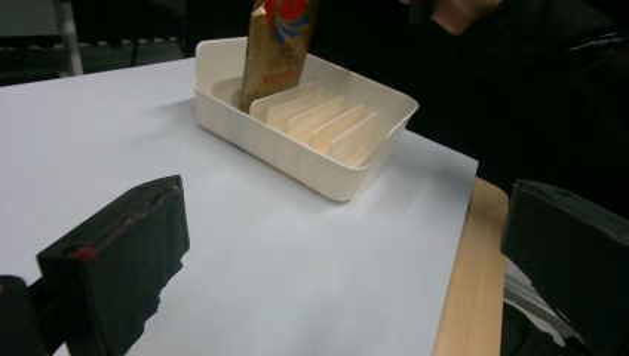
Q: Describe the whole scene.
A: A cream tray with several dividers sits on a white surface, with a shiny gold item standing in one of its slots. Two dark gripper fingers reach in from the left and right sides. Part of a person's hand and dark clothing can be seen near the top right.
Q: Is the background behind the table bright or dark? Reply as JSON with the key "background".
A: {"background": "dark"}
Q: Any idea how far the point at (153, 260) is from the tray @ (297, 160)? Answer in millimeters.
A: Roughly 255 millimetres
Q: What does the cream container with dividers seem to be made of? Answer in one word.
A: Plastic
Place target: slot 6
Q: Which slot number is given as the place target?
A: Slot 6
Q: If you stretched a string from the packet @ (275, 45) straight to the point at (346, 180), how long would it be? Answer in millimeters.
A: Roughly 156 millimetres
